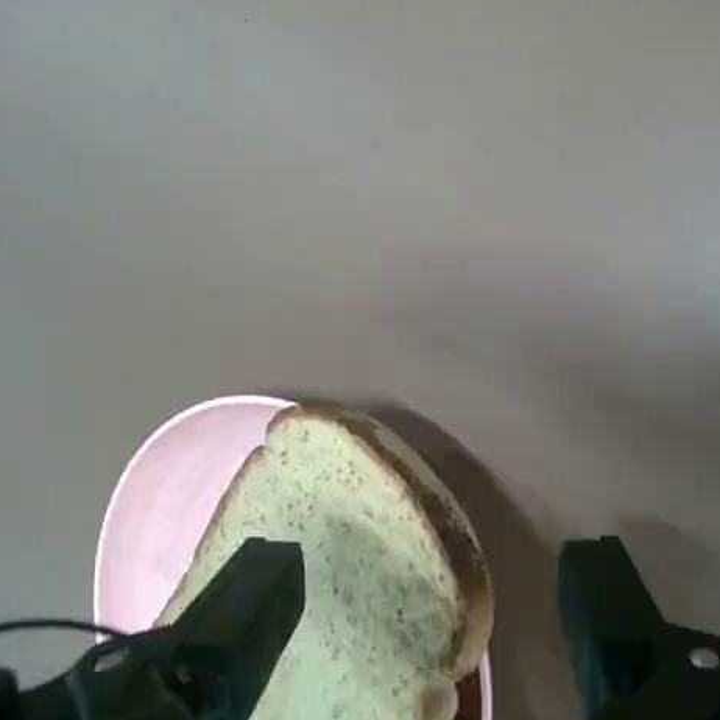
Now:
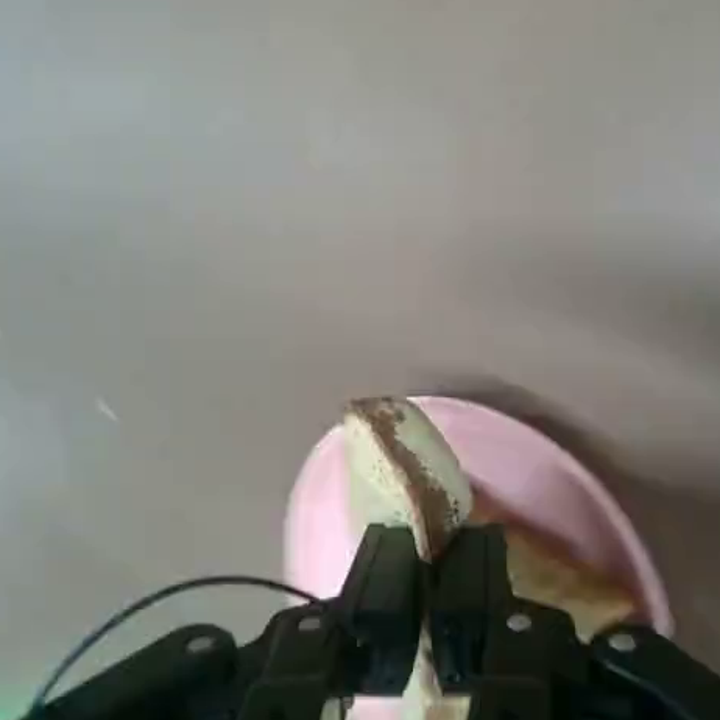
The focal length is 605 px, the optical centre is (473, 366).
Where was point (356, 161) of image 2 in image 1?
[286, 100]
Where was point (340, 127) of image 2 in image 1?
[278, 57]
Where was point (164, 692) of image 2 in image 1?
on the gripper
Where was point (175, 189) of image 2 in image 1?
[78, 79]
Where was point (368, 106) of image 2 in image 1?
[314, 43]
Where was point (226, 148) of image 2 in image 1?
[147, 48]
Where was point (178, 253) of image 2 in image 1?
[65, 153]
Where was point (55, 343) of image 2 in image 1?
out of view
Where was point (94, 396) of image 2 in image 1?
out of view
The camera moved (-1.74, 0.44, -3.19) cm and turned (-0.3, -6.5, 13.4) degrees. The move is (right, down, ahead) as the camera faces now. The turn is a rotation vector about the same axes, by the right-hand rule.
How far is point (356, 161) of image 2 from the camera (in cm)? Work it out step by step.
Match in image 1: (286, 100)
Lens distortion: small
Without the rotation = (286, 100) rotated by (0.3, 6.5, -13.4) degrees = (304, 146)
Disparity in x = 304 - 356 = -52 px
Pixels from centre = 304 - 473 = -169 px
Depth = (focal length · move right - pixels from centre · move ahead) / disparity = (605 · (-1.74) - (-169) · (-3.19)) / (-52) = (-1052.7 - 539.11) / (-52) = -1591.81 / (-52) = 30.6 cm
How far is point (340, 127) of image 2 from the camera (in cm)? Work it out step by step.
Match in image 1: (278, 57)
Lens distortion: small
Without the rotation = (278, 57) rotated by (0.3, 6.5, -13.4) degrees = (287, 108)
Disparity in x = 287 - 340 = -53 px
Pixels from centre = 287 - 473 = -186 px
Depth = (focal length · move right - pixels from centre · move ahead) / disparity = (605 · (-1.74) - (-186) · (-3.19)) / (-53) = (-1052.7 - 593.34) / (-53) = -1646.04 / (-53) = 31.1 cm
